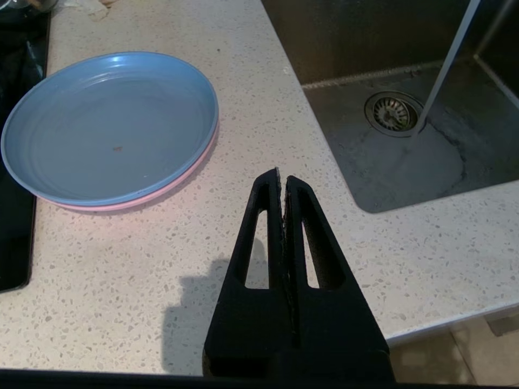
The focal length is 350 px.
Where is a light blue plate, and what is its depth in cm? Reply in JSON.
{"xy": [110, 126], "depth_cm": 34.2}
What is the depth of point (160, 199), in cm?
31.4
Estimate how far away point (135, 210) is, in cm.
30.8
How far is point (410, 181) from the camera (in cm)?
60.2
